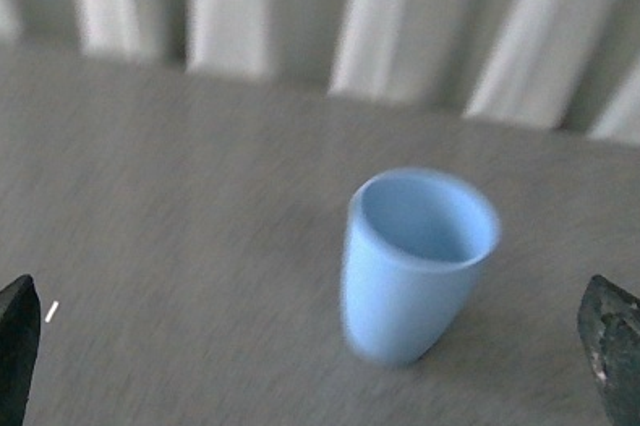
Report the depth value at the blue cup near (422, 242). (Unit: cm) It's about 41 centimeters away.
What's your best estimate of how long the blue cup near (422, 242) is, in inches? 5 inches or so.
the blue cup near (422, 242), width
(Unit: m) 0.07 meters or so.
